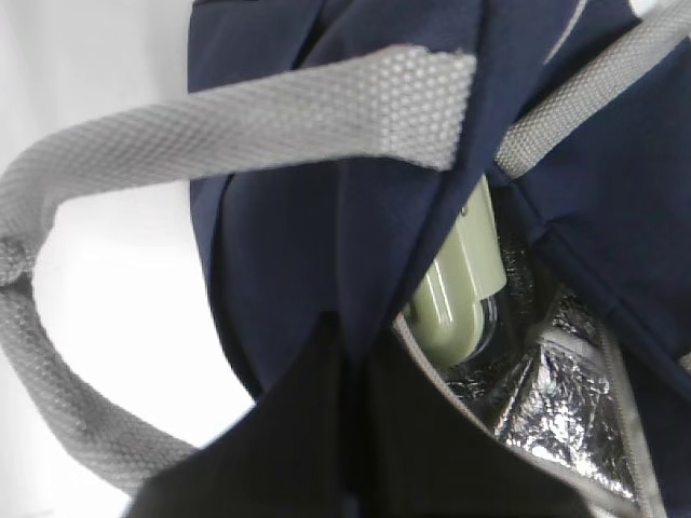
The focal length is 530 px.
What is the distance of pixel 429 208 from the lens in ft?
0.345

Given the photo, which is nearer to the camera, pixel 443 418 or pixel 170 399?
pixel 443 418

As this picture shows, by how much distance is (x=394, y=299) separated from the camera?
106 millimetres

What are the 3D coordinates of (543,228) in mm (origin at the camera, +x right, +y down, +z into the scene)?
(75, -5, 202)

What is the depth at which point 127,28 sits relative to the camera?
25.7 cm

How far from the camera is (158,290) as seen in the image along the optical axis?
0.900 ft

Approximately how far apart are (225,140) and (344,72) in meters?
0.025

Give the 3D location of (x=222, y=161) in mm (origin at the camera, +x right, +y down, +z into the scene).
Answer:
(-23, -15, 100)

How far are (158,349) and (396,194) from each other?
0.701 feet

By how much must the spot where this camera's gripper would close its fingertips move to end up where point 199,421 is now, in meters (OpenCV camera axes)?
(-0.082, 0.062, 0.168)

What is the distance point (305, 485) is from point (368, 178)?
65 millimetres

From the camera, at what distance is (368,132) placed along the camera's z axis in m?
0.097

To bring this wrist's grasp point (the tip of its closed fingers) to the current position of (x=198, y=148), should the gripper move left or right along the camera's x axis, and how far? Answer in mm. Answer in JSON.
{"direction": "left", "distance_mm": 30}

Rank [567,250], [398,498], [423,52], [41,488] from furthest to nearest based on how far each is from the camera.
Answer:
1. [41,488]
2. [567,250]
3. [423,52]
4. [398,498]

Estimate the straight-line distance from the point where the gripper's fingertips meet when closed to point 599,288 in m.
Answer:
0.117

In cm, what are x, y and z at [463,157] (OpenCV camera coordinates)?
(2.2, -1.6, 10.1)

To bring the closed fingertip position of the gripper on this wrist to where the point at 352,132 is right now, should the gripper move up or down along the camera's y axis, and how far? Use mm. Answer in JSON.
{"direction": "up", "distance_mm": 55}

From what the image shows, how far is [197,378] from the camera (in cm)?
28.4

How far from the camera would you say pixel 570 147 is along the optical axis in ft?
0.657

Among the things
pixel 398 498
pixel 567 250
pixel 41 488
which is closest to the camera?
pixel 398 498

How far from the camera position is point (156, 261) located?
273 mm

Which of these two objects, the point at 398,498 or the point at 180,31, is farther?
the point at 180,31

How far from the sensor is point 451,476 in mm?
60

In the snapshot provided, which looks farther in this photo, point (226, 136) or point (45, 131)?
point (45, 131)

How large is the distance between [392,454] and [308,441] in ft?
0.035

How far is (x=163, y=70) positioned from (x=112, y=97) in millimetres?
28
